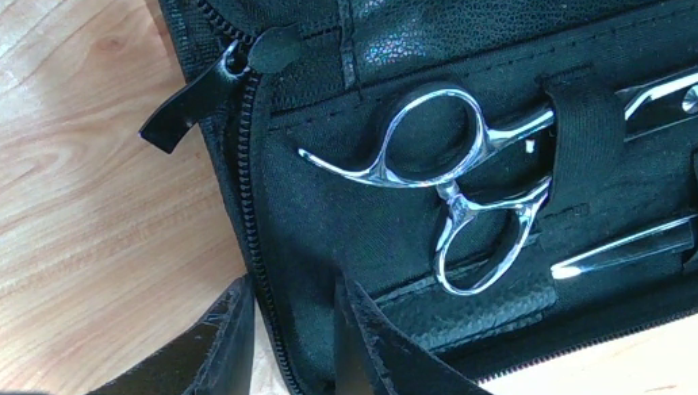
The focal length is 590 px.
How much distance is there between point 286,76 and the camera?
12.5cm

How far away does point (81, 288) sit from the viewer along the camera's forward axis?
13.5cm

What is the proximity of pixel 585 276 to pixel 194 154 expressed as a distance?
0.378ft

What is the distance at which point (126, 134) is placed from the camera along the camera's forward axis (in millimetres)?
124

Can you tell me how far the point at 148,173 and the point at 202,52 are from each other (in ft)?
0.101

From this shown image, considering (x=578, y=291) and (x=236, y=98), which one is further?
(x=578, y=291)

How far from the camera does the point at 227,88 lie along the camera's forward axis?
12.0cm

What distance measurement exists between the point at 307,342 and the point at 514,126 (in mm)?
76

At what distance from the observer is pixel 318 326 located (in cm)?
15.5

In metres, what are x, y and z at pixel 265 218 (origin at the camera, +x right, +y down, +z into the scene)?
(-0.020, 0.005, 0.135)

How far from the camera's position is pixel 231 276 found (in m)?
0.146

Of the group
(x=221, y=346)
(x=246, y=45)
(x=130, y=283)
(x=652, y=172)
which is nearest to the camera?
(x=221, y=346)

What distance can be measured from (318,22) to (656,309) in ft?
0.429

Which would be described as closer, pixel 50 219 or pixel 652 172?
pixel 50 219

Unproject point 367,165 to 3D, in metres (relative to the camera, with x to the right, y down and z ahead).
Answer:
(0.004, -0.007, 0.138)

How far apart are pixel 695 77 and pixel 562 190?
0.132 feet

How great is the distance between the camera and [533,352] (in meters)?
0.172

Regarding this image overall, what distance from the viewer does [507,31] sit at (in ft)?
0.451

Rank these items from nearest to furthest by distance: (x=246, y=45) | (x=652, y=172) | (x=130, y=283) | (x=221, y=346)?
(x=221, y=346) → (x=246, y=45) → (x=130, y=283) → (x=652, y=172)

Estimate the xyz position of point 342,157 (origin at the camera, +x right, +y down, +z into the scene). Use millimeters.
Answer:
(-2, -9, 137)

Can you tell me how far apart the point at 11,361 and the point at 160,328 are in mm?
37

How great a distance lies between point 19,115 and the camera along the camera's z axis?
11.6 centimetres

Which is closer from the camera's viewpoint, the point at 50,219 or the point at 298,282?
the point at 50,219
